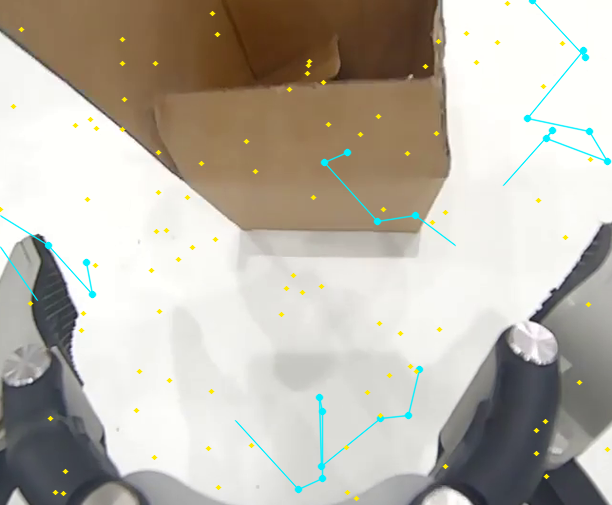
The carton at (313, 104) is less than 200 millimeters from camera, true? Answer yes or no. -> Yes
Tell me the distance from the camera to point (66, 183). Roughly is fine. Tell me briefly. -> Somewhere near 227 millimeters.
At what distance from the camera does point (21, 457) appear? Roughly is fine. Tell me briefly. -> Depth: 66 millimeters.
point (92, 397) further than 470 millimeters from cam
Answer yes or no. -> No
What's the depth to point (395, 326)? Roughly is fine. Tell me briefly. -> About 197 millimeters.
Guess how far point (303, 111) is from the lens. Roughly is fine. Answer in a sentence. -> It's 106 millimeters away.
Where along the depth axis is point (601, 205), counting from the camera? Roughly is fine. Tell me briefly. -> Roughly 193 millimeters.
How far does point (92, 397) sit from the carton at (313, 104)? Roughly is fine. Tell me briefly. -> Somewhere around 175 millimeters.
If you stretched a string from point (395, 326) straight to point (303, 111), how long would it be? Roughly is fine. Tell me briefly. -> Close to 118 millimeters.
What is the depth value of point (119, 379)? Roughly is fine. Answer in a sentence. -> It's roughly 209 millimeters from the lens.
